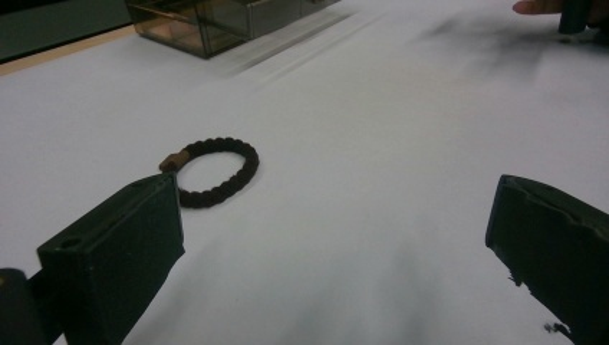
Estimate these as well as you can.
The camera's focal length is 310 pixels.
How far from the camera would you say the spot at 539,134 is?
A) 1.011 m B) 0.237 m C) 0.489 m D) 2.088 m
B)
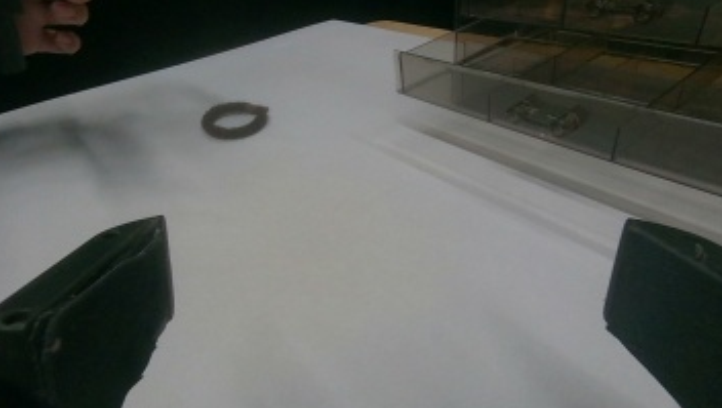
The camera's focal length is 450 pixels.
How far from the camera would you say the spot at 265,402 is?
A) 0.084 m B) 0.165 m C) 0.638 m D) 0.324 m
B)
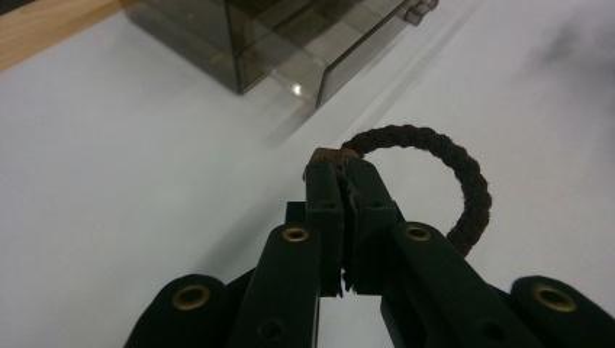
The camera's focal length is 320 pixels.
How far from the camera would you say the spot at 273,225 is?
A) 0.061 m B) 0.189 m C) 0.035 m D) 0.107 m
B)
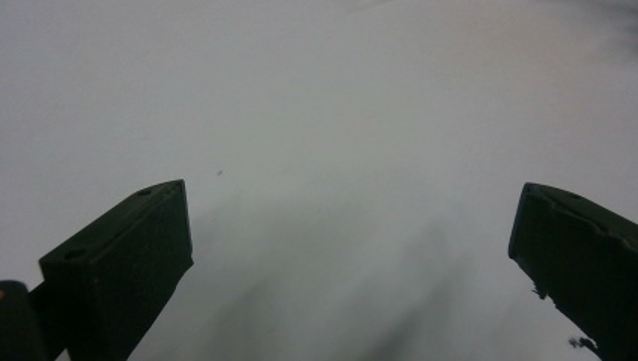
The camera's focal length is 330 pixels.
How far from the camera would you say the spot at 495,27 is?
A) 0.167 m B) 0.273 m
B)
